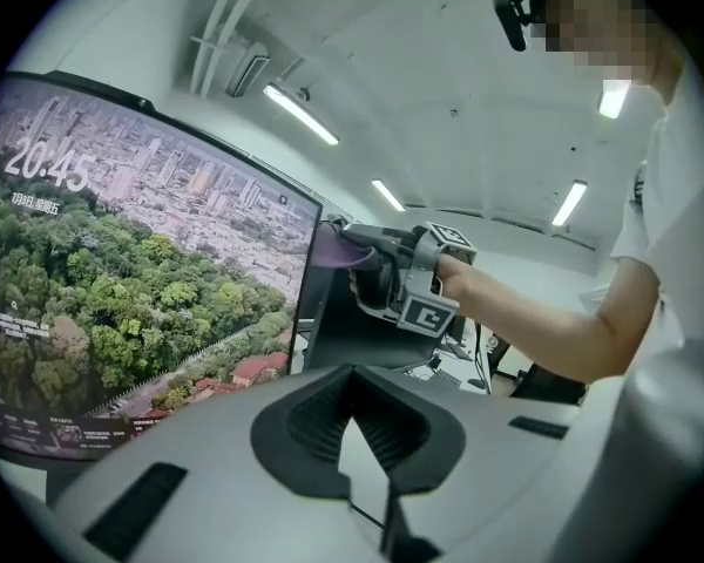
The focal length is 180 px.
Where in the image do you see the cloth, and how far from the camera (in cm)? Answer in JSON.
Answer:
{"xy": [342, 253], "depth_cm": 23.3}

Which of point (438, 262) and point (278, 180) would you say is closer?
point (278, 180)

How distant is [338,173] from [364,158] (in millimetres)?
703

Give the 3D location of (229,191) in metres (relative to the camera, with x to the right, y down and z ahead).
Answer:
(-0.110, -0.080, 0.130)

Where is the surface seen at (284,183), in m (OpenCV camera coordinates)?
(-0.074, -0.107, 0.172)

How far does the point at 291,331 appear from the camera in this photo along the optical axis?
209 mm

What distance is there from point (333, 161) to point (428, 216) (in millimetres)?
2851

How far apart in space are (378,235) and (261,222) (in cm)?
14.5

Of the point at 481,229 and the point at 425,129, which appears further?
the point at 481,229

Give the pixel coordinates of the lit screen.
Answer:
[123,286]

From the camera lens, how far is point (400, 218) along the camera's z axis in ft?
15.901

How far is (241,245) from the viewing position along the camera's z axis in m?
0.149

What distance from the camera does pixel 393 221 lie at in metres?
4.905

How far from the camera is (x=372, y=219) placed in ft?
14.047

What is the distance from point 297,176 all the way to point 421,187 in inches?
108.95

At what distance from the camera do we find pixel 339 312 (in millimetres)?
337

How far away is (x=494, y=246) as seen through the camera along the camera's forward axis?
3.408 meters

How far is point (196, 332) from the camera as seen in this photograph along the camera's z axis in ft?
0.400

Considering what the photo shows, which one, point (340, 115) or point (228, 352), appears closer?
point (228, 352)
